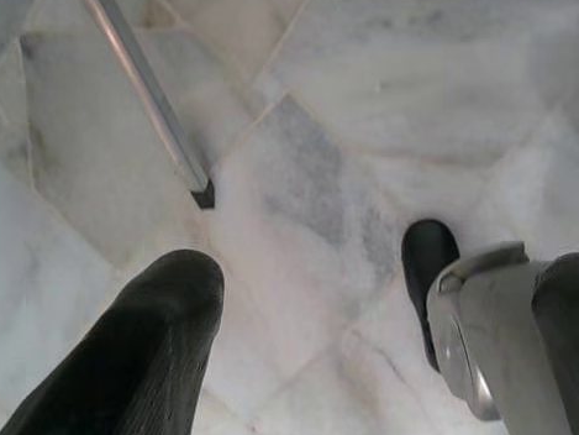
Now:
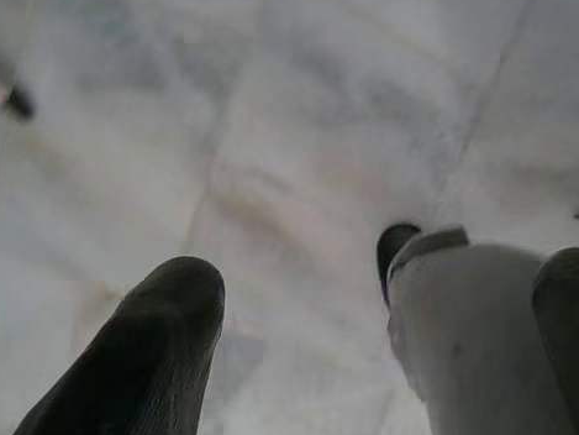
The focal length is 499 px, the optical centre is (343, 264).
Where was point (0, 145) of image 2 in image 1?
[170, 221]
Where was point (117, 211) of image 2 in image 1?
[245, 326]
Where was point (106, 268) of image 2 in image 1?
[211, 366]
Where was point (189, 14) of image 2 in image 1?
[393, 199]
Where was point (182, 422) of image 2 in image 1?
on the gripper
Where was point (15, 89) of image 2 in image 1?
[207, 188]
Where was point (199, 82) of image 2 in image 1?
[373, 258]
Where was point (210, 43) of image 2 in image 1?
[399, 232]
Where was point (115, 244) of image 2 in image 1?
[229, 350]
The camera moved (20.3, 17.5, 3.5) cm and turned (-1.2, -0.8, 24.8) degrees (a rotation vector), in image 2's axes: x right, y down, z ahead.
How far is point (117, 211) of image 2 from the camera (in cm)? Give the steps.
In image 1: (245, 326)
Lens distortion: small
Corrected for the turn = (245, 326) rotated by (1.2, 0.8, -24.8) degrees = (285, 349)
Shift in x = 285 - 117 = 168 px
Pixels from centre = 285 - 343 = -58 px
Depth = (focal length × move right - pixels from centre × move ahead) / shift = (499 × 20.3 - (-58) × 3.5) / 168 = (10129.7 - (-203)) / 168 = 10332.7 / 168 = 61.5 cm
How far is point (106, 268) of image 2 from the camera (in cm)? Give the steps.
In image 1: (211, 366)
Lens distortion: small
Corrected for the turn = (211, 366) rotated by (1.2, 0.8, -24.8) degrees = (271, 399)
Shift in x = 271 - 106 = 165 px
Pixels from centre = 271 - 343 = -72 px
Depth = (focal length × move right - pixels from centre × move ahead) / shift = (499 × 20.3 - (-72) × 3.5) / 165 = (10129.7 - (-252)) / 165 = 10381.7 / 165 = 62.9 cm
